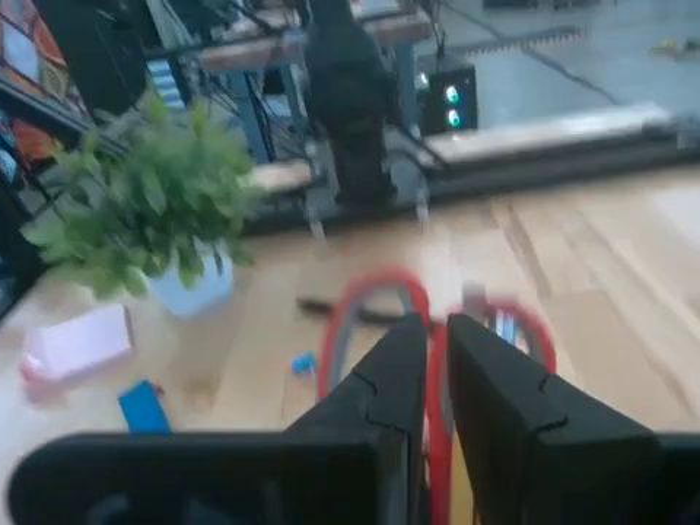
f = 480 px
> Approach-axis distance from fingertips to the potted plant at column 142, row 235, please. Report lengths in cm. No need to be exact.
23 cm
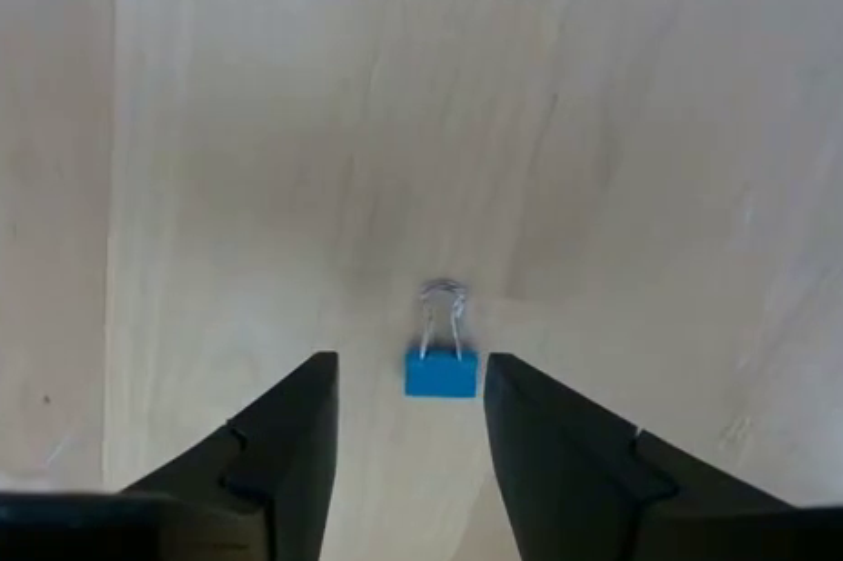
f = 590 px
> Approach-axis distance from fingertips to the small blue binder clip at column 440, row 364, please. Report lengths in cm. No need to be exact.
2 cm
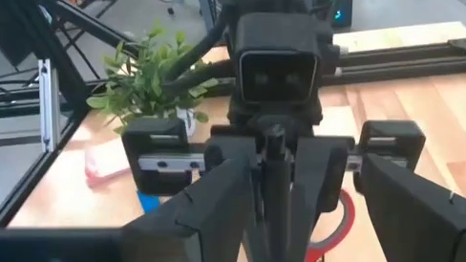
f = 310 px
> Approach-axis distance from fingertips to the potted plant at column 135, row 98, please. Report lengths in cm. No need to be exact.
30 cm
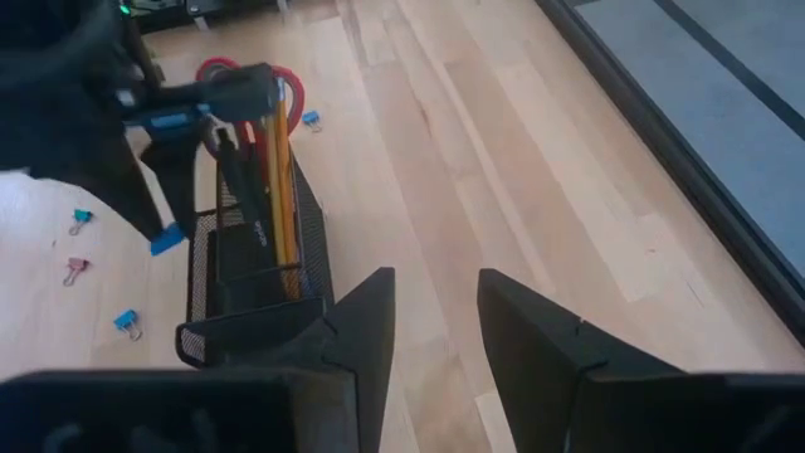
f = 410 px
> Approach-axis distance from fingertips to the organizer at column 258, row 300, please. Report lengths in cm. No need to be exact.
16 cm
